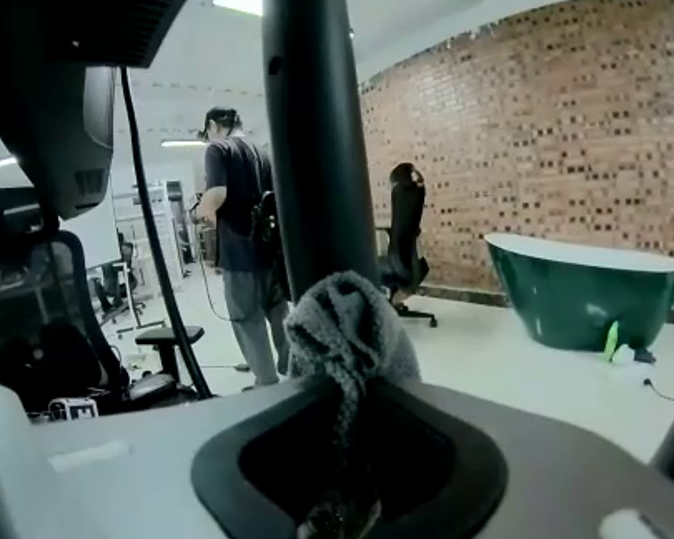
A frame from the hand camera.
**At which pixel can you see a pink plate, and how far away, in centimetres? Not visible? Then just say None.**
None

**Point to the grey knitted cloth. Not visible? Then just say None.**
(350, 328)

